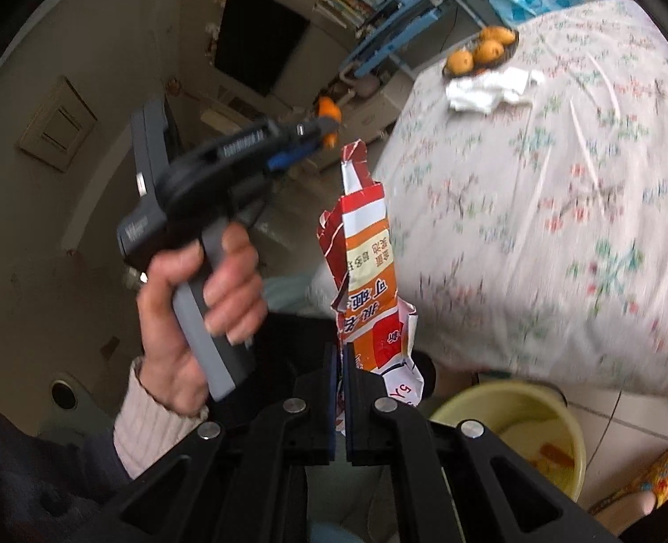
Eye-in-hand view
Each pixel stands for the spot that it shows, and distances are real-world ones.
The estimated distance from the spot at [286, 107] to the spot at [421, 296] is 9.4 feet.
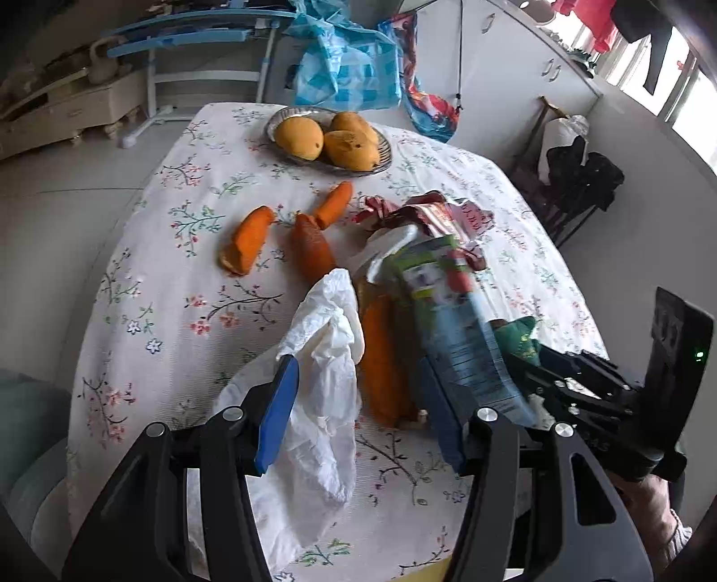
The estimated distance from the spot at [537, 147] to the spot at [211, 108] is 5.0 feet.
